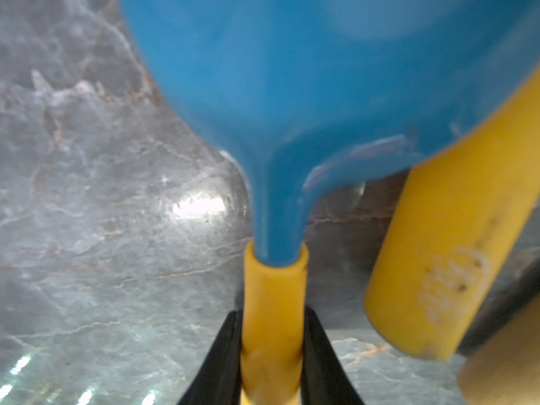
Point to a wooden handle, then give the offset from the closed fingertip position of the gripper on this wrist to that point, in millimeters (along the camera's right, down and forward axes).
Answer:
[520,350], offset (83, -3, -20)

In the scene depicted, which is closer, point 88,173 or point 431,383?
point 88,173

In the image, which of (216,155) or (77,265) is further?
(77,265)

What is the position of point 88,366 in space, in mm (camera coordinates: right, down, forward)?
(-103, 87, 129)

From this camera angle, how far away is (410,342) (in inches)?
2.50

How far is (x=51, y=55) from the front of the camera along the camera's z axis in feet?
0.200

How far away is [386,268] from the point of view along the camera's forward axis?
0.067 m

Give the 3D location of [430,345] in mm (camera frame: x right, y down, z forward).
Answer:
(43, 36, 62)

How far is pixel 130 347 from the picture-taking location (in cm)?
11.8

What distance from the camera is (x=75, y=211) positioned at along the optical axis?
8.3cm

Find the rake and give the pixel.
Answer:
(277, 196)

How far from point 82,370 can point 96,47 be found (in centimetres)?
16.0

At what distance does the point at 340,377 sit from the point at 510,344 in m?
0.066

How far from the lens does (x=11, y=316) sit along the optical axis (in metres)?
0.114

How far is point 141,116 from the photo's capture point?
0.066 meters

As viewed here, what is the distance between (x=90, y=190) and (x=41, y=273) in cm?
5.4

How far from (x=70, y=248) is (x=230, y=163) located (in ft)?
0.251

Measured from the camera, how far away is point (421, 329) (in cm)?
6.2

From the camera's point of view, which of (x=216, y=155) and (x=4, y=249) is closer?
(x=216, y=155)
